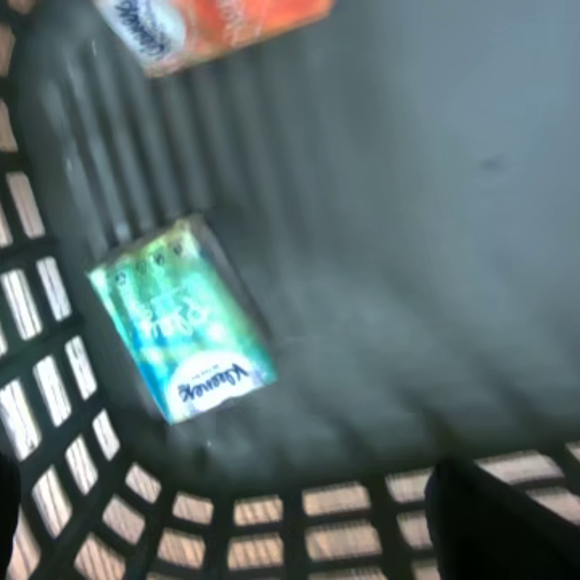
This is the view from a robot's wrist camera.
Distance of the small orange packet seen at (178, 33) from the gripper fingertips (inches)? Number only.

6.0

